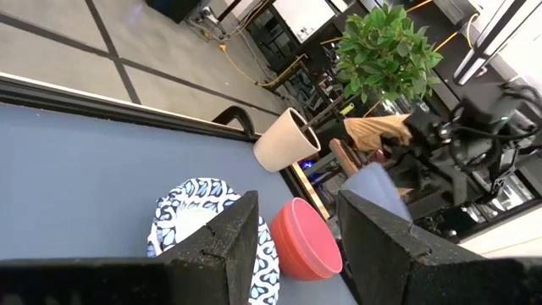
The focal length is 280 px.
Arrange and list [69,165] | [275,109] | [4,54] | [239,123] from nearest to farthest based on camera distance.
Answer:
1. [69,165]
2. [239,123]
3. [4,54]
4. [275,109]

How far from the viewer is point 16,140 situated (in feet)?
0.891

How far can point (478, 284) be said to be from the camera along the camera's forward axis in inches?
1.65

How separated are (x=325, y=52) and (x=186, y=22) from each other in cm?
226.4

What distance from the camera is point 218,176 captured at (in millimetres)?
525

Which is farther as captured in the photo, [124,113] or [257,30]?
[257,30]

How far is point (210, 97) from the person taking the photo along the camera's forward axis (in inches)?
120.02

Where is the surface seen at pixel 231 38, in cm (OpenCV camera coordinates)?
(-80.5, -222.8, 521.8)

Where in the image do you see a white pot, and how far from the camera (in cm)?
(284, 139), 66.7 cm

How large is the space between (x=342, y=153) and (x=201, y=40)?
10.038ft

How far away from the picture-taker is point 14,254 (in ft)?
0.721

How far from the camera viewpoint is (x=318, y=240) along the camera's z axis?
20.86 inches

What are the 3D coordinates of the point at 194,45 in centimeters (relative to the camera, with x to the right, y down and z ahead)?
(-105.4, -145.8, 362.1)

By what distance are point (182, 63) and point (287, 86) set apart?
2.609 m

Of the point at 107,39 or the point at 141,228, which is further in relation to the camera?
the point at 107,39

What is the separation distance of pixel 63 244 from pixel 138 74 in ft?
7.484

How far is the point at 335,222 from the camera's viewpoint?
84.8cm

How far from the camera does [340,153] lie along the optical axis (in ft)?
6.368
